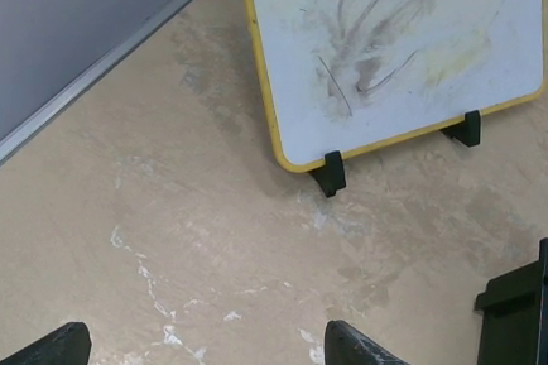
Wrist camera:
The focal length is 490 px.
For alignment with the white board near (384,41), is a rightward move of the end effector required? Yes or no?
Yes
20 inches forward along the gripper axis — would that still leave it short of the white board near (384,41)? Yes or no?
No
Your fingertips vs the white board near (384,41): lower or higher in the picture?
Lower
